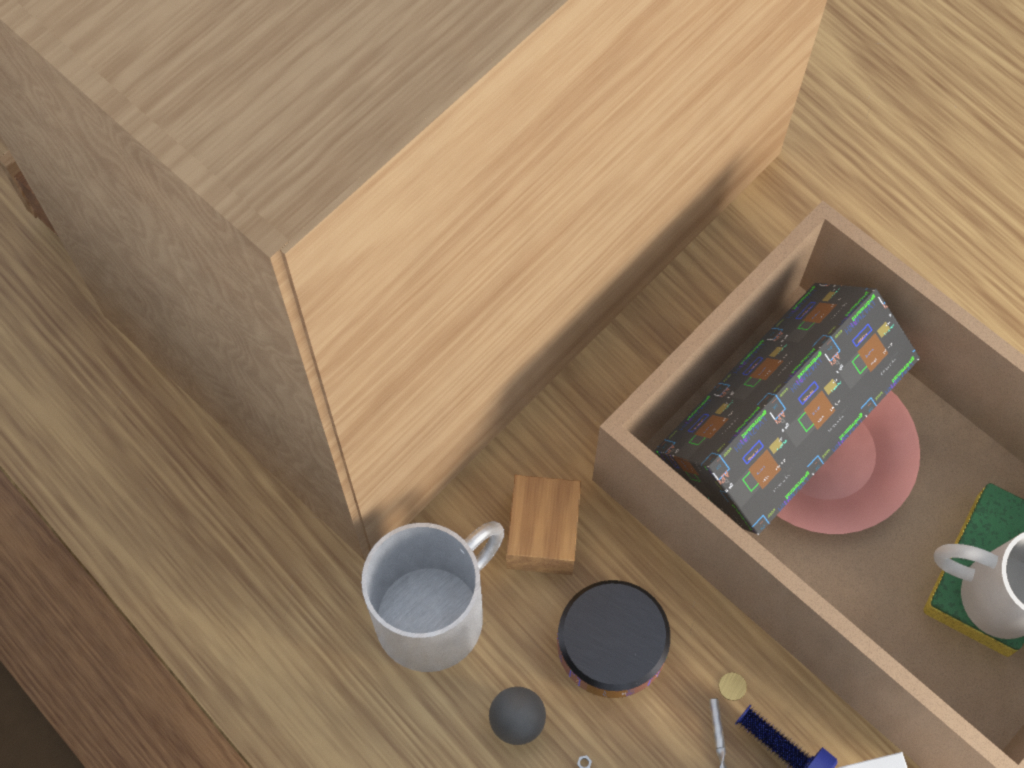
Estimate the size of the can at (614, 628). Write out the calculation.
Real span ≈ 8.8 cm
Edge pixels: (614, 580), (614, 697)
Apparent span = 697 − 580 = 117 px
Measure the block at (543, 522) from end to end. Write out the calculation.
Real span ≈ 7.2 cm
Edge pixels: (539, 571), (547, 478)
Apparent span = √((547 − 539)² + (571 − 478)²) = 93 px
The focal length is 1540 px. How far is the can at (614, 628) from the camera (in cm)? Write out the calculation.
Distance = focal length × real span / apparent span = 1540 × 8.8 / 117 = 115.8 cm
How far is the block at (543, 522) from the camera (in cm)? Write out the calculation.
Distance = focal length × real span / apparent span = 1540 × 7.2 / 93 = 119.2 cm
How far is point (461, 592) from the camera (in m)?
1.202
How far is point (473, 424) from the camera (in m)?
1.183
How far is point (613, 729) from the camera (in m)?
1.165
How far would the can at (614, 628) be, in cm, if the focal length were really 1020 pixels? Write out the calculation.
Distance = focal length × real span / apparent span = 1020 × 8.8 / 117 = 76.7 cm
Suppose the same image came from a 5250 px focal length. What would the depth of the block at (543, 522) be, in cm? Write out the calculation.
Distance = focal length × real span / apparent span = 5250 × 7.2 / 93 = 406.5 cm
